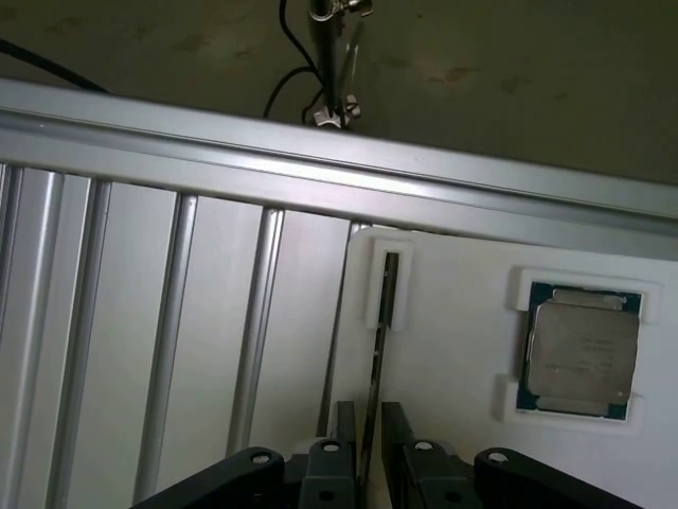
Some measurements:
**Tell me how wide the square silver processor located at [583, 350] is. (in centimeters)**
about 4.3 centimeters

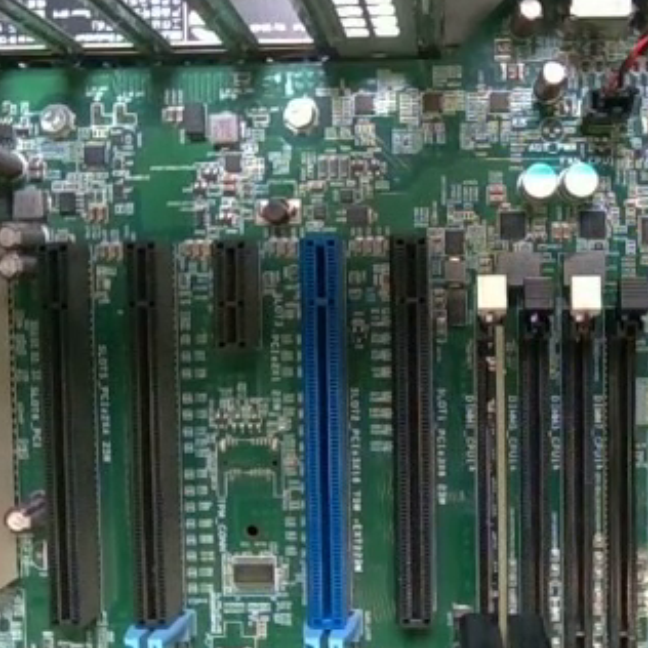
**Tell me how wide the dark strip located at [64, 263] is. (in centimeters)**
about 1.2 centimeters

